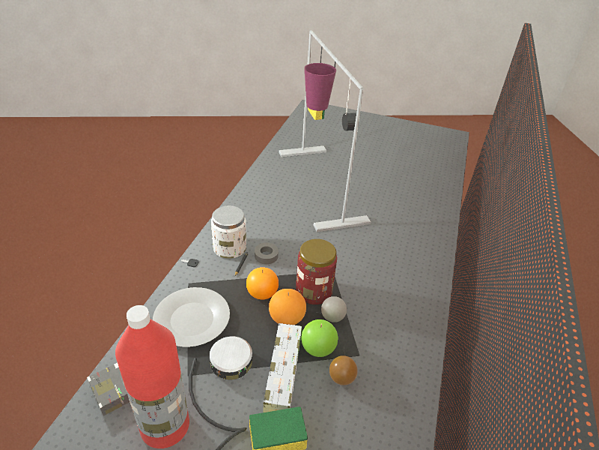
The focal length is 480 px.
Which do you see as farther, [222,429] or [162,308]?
[162,308]

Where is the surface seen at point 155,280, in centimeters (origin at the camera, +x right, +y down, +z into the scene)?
(-70.8, 27.4, 235.1)

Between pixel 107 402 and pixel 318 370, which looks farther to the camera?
pixel 318 370

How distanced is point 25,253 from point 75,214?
1.155ft

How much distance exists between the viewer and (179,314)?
3.488ft

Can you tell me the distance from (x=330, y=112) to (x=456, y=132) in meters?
0.484

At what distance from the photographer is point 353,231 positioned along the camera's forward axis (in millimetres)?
1325

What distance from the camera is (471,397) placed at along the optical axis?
38.12 inches

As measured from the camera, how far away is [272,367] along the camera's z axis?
92.9cm

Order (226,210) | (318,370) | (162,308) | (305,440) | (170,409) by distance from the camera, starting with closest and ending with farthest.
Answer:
1. (170,409)
2. (305,440)
3. (318,370)
4. (162,308)
5. (226,210)

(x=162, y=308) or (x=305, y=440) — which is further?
(x=162, y=308)

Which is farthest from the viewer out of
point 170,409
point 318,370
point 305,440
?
point 318,370

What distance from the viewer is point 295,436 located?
82.8 centimetres

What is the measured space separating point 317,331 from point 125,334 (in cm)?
40.1

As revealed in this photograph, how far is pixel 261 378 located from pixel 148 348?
1.084ft

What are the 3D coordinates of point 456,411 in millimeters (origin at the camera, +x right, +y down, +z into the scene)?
(354, 420, 1080)

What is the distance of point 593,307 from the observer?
7.797ft

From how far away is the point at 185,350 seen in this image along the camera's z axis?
3.274 feet

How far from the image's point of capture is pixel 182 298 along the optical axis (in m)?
1.091

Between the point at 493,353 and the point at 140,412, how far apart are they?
62.4 cm

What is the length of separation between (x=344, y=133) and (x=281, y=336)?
0.968 meters

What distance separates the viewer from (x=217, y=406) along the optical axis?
0.906m

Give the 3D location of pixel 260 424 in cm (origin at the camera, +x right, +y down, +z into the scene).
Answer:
(-6.9, 35.1, 84.1)
